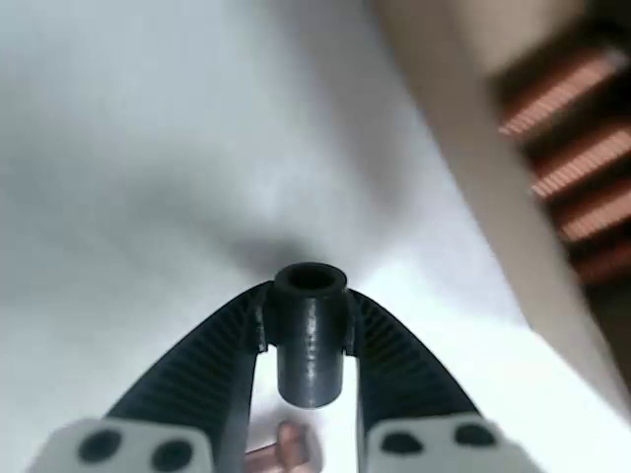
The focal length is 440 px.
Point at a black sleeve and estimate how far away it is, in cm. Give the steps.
Pixel: (311, 345)
Edges: (307, 262), (307, 408)
Apparent size = 408 − 262 = 146 px
Actual size ≈ 4.1 cm
Distance from the camera = focal length × actual size ÷ apparent size = 440 × 4.1 ÷ 146 = 12.4 cm
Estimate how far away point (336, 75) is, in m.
0.11
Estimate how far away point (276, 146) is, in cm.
11.9
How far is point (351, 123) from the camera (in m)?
0.12
